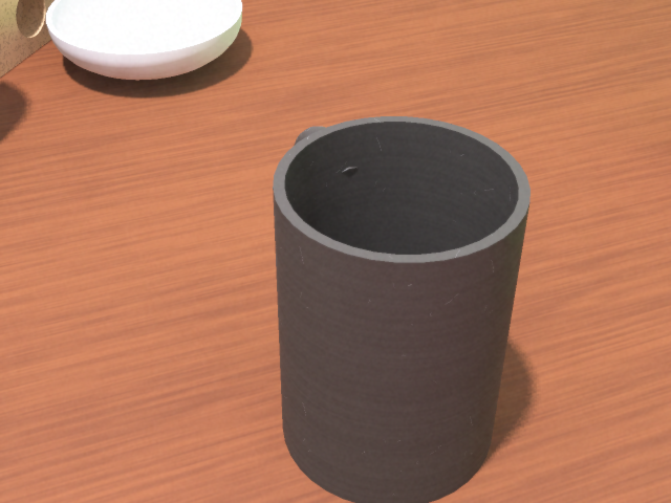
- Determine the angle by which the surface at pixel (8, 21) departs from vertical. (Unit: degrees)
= 0
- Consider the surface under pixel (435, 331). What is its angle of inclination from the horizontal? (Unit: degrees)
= 90
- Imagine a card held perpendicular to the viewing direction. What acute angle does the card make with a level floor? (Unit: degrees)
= 51
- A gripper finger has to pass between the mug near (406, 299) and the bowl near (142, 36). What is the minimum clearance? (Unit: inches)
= 6.1
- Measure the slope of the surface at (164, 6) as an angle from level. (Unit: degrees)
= 40
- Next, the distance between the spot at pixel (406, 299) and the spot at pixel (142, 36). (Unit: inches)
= 13.1
